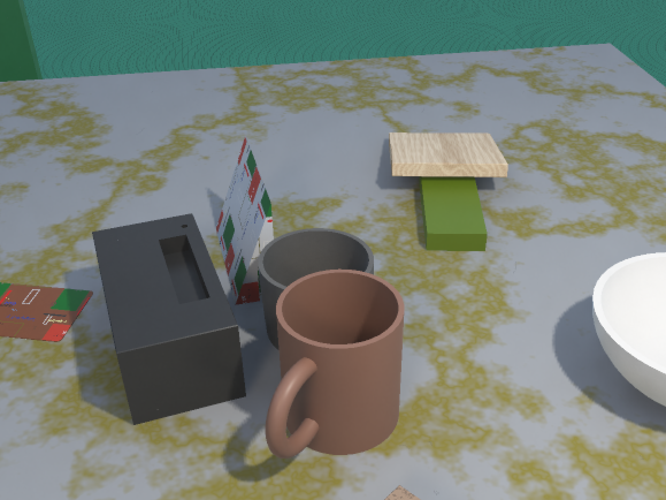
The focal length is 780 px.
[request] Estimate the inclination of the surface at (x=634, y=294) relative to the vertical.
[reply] 30 deg
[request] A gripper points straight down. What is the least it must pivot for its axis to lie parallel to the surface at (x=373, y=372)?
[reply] 0 deg
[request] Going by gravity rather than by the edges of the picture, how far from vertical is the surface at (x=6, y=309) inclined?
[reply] 90 deg
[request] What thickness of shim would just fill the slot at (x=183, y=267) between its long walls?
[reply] 1.8 centimeters
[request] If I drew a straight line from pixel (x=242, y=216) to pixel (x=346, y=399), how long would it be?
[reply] 19.6 centimeters
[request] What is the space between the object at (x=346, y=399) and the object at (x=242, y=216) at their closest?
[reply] 8.2 centimeters
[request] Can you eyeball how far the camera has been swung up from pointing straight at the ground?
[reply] 56 deg
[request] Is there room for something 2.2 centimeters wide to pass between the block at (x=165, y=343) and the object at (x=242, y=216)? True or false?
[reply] false
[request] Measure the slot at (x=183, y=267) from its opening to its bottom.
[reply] 1.2 centimeters
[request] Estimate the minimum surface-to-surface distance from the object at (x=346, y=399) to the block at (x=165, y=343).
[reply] 2.4 centimeters
